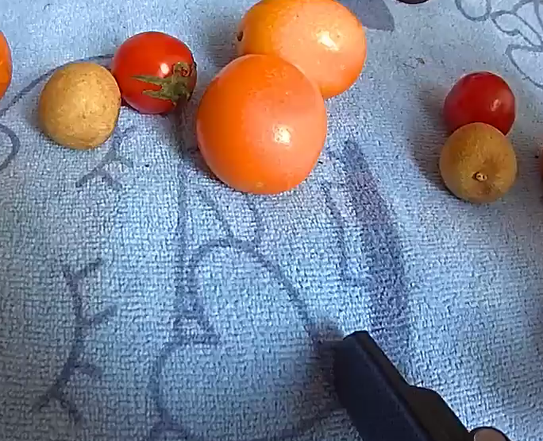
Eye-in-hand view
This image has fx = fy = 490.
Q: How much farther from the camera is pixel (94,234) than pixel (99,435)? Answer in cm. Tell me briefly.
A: Pixel (94,234) is farther by 2.7 centimeters.
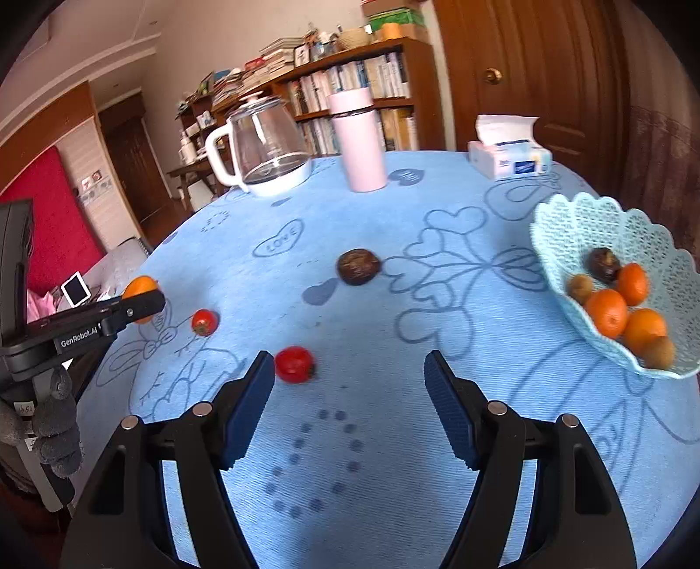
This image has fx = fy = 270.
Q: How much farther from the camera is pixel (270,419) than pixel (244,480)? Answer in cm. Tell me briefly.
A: Pixel (270,419) is farther by 3.4 centimeters.
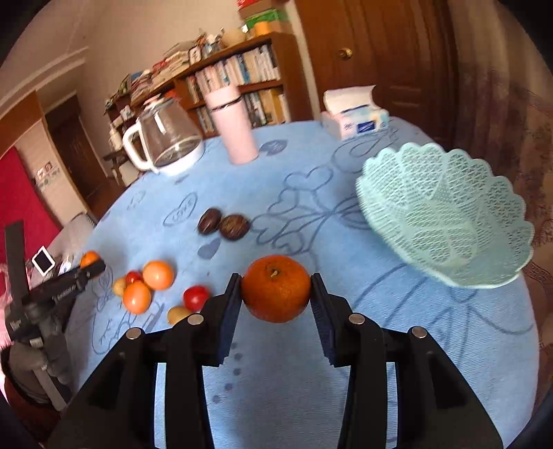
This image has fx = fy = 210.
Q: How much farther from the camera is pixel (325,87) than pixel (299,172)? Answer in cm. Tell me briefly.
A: Pixel (325,87) is farther by 64.0 centimeters.
